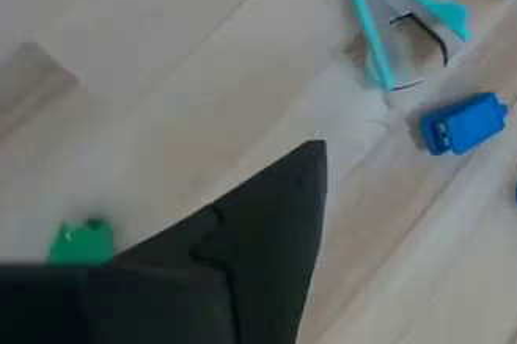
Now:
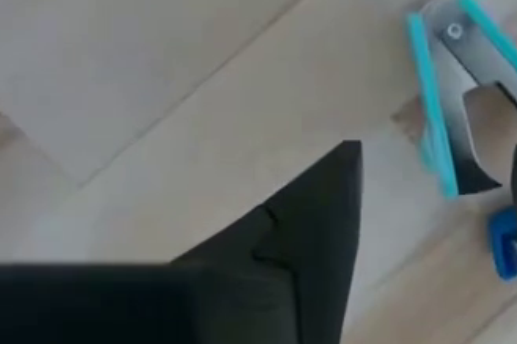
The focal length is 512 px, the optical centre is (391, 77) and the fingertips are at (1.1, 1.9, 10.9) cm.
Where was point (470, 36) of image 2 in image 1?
out of view
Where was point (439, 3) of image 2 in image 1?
out of view
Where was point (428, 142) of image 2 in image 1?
[369, 60]
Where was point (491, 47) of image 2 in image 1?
out of view
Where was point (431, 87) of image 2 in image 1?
[368, 17]
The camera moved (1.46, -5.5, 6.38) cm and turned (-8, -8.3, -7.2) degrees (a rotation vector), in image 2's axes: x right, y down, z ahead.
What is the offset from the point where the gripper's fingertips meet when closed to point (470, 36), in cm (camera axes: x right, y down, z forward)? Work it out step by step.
In image 1: out of view, so can't triangulate
Depth ≈ 14.3 cm
Right of the camera = (x - centre x) · depth / focal length = (470 - 391) · 14.3 / 512 = 2.2 cm
Down from the camera = (y - centre y) · depth / focal length = (36 - 77) · 14.3 / 512 = -1.1 cm
Offset = (right, down, depth) - fingertips = (2.2, -1.1, 14.3) - (1.1, 1.9, 10.9) = (1.1, -3.0, 3.4) cm
Between the fingers? no
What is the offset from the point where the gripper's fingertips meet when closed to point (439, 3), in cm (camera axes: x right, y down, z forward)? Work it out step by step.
In image 1: out of view, so can't triangulate
Depth ≈ 14.4 cm
Right of the camera = (x - centre x) · depth / focal length = (439 - 391) · 14.4 / 512 = 1.4 cm
Down from the camera = (y - centre y) · depth / focal length = (3 - 77) · 14.4 / 512 = -2.1 cm
Offset = (right, down, depth) - fingertips = (1.4, -2.1, 14.4) - (1.1, 1.9, 10.9) = (0.3, -4.0, 3.5) cm
Between the fingers? no
